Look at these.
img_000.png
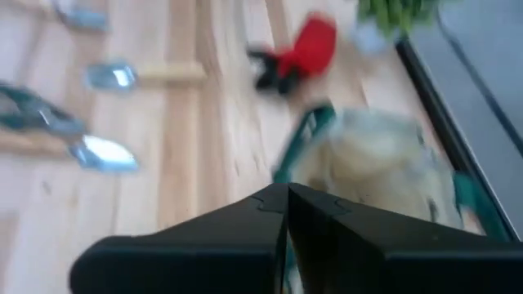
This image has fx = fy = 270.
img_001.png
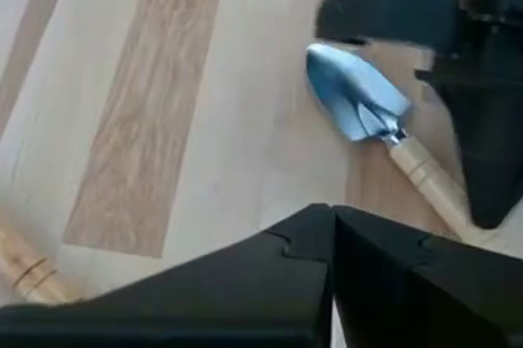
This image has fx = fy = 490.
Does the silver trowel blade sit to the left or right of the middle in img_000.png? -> left
